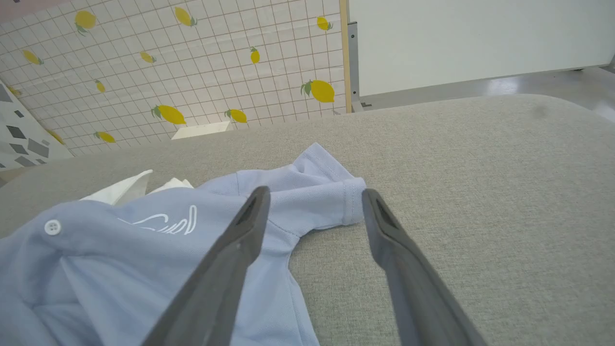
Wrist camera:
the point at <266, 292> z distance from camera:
16 cm
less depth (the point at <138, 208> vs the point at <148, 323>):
the point at <148, 323>
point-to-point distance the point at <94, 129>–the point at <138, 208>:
109 cm
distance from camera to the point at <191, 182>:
31 cm
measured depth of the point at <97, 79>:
83 cm
